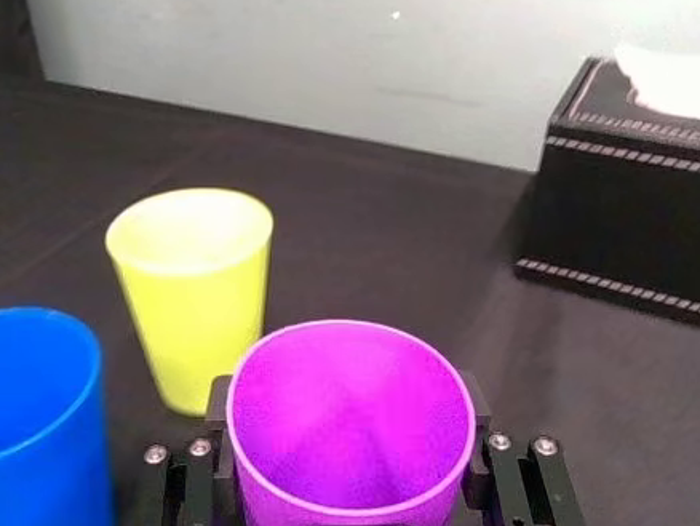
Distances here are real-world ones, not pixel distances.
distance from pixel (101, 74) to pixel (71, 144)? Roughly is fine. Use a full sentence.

Going straight from pixel (101, 74) to pixel (71, 144) covers 54 cm.

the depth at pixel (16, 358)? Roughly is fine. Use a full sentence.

From where the picture was taken, pixel (16, 358) is about 20 cm away.

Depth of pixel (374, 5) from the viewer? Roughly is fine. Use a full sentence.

From the viewpoint of this photo, pixel (374, 5) is 73 cm away.

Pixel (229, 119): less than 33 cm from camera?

no

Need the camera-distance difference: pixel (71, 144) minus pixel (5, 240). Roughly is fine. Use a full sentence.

The range offset of pixel (71, 144) beyond pixel (5, 240) is 12 cm.

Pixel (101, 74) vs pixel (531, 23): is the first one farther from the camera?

yes

